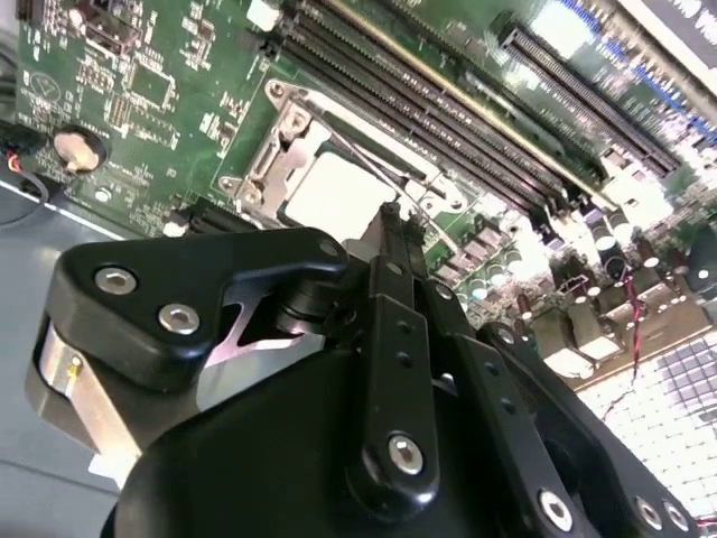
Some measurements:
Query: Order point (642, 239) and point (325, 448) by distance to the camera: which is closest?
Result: Point (325, 448).
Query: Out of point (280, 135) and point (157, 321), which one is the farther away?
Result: Point (280, 135).
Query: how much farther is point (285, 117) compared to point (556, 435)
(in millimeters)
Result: About 84 mm.
